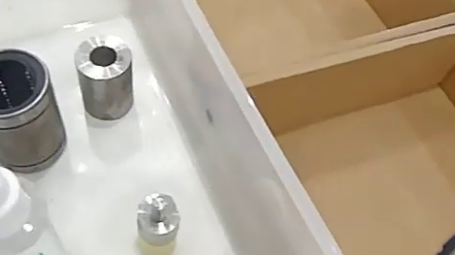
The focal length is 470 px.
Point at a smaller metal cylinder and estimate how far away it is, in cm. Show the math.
Position in the image: (103, 59)
Opposite edges: (103, 37), (105, 119)
Size in pixels = sqrt((105 - 103)**2 + (119 - 37)**2) = 82 px
Real size ~ 5.9 cm
Depth = focal length * real size / size in pixels = 470 * 5.9 / 82 = 33.8 cm
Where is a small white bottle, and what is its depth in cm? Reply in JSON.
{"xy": [4, 226], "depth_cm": 20.2}
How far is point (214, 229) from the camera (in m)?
0.313
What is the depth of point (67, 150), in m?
0.335
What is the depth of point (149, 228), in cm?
26.1
